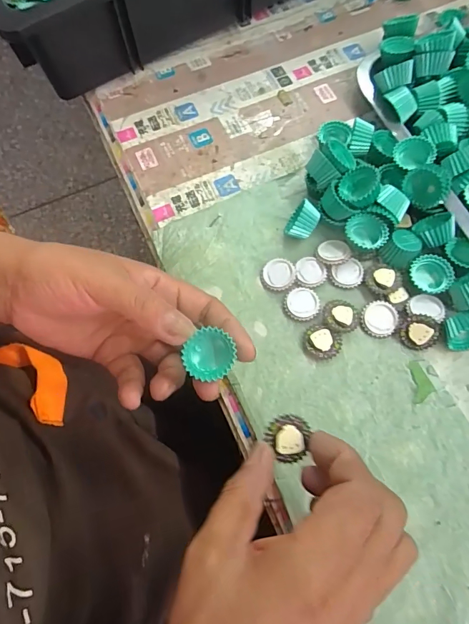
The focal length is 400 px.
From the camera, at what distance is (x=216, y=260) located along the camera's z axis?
1.101 ft

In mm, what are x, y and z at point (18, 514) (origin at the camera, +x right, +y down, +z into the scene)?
(-138, 129, 257)

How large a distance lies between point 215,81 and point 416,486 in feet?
1.32

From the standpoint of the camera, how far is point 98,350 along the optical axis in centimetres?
28.2

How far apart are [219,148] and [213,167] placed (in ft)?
0.07

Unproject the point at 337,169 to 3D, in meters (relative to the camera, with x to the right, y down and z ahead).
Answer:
(0.083, -0.115, 0.325)

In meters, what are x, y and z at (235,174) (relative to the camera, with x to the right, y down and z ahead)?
(0.001, -0.125, 0.367)

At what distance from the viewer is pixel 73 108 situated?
4.743 feet

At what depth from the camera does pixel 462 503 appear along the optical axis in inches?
10.64

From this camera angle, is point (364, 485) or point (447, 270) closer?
point (364, 485)

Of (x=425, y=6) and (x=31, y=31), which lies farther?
(x=425, y=6)

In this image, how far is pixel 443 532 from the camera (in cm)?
26.5

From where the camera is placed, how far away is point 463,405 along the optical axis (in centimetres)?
29.4

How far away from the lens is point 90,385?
13.71 inches

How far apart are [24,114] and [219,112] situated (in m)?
1.40

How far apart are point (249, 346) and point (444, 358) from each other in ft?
0.52

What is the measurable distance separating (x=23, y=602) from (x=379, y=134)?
425 millimetres

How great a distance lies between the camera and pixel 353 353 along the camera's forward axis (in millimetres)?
308

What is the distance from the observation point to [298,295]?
12.57 inches

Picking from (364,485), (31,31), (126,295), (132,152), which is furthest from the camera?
(132,152)

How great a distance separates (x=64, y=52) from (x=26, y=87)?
147.9 centimetres

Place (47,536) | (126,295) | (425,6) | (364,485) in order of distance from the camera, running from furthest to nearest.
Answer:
(425,6) > (47,536) > (126,295) > (364,485)

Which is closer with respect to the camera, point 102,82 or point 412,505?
point 412,505
